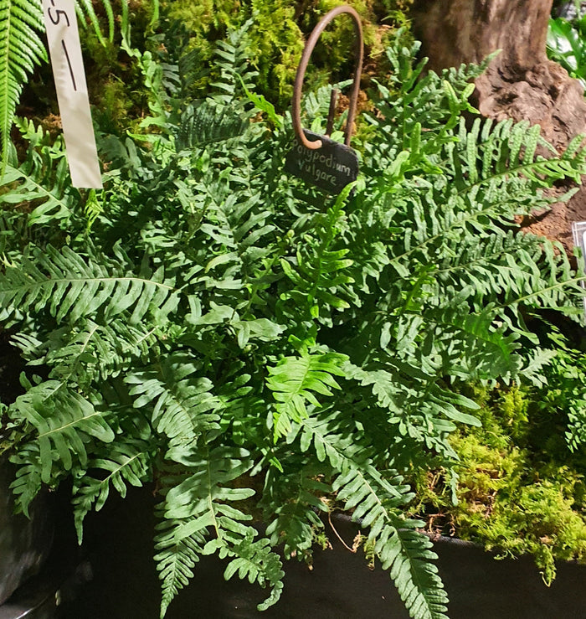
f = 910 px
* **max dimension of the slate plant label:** 66 millimetres.
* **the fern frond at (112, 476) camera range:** 813 millimetres.
